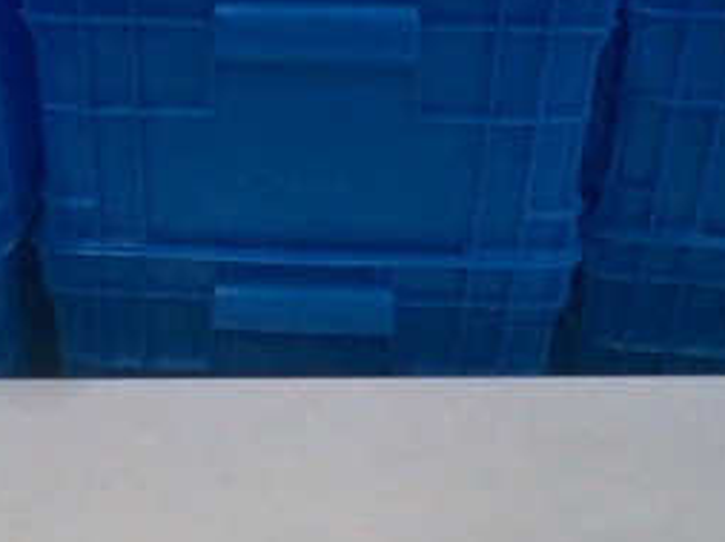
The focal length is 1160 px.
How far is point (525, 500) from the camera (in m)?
0.541
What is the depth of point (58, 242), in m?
0.658
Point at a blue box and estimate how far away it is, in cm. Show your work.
Position in the image: (144, 311)
Edge pixels: (56, 305), (554, 324)
Size in the image = sqrt((554 - 56)^2 + (324 - 305)^2) = 498 px
Actual size ≈ 29.1 cm
Distance = focal length * actual size / size in the image = 1160 * 29.1 / 498 = 67.8 cm
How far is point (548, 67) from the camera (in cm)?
60.2
